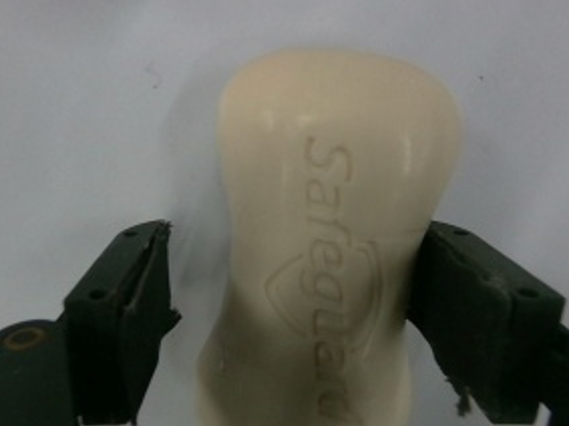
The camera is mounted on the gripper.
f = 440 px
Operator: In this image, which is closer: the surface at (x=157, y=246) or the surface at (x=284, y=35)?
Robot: the surface at (x=157, y=246)
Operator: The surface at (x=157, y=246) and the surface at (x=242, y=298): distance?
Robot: 20 millimetres
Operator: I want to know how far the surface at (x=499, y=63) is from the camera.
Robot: 117 millimetres
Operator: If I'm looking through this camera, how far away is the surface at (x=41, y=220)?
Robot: 108 millimetres
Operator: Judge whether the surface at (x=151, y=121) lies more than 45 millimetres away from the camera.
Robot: yes
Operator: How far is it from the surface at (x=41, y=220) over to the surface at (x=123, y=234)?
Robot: 36 millimetres
